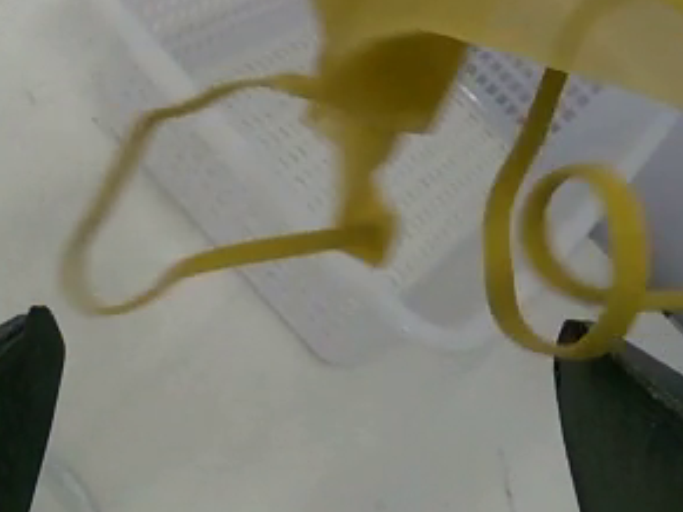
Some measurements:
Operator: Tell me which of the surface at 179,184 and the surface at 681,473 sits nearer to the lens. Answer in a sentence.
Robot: Weighing the surface at 179,184 against the surface at 681,473 for camera distance, the nearer is the surface at 681,473.
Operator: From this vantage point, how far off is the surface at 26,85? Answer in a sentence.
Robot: The distance from the camera to the surface at 26,85 is 49 cm.
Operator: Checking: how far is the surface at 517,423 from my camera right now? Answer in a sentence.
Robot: Seen from the camera, the surface at 517,423 lies at a depth of 54 cm.
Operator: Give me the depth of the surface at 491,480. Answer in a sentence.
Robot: The surface at 491,480 has a depth from the camera of 51 cm.
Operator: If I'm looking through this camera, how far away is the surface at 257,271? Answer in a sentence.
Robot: From the viewpoint of this photo, the surface at 257,271 is 48 cm away.
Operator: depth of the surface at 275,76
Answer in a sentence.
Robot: Relative to the camera, the surface at 275,76 sits at a depth of 58 cm.
